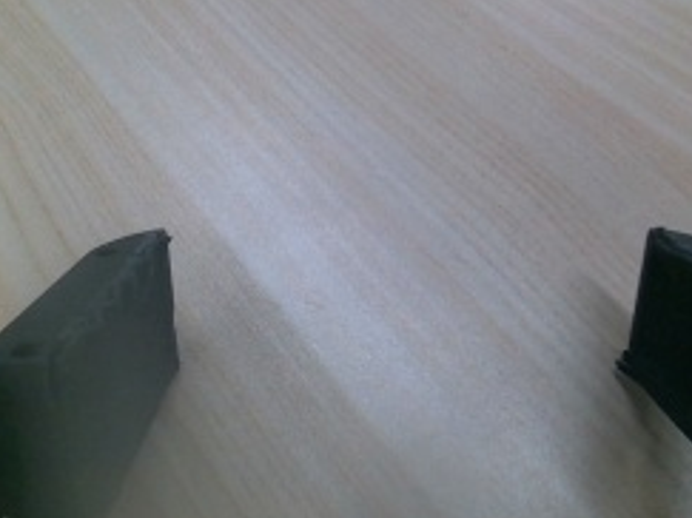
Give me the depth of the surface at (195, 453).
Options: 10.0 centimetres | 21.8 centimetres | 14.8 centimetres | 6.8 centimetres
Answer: 10.0 centimetres
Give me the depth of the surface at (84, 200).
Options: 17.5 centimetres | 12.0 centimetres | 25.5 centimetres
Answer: 12.0 centimetres
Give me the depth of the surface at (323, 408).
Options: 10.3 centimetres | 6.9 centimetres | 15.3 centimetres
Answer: 10.3 centimetres
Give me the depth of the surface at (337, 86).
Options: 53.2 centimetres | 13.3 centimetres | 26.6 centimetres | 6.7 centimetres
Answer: 13.3 centimetres
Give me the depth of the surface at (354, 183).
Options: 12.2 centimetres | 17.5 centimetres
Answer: 12.2 centimetres
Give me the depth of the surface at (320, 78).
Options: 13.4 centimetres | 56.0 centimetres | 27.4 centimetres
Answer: 13.4 centimetres
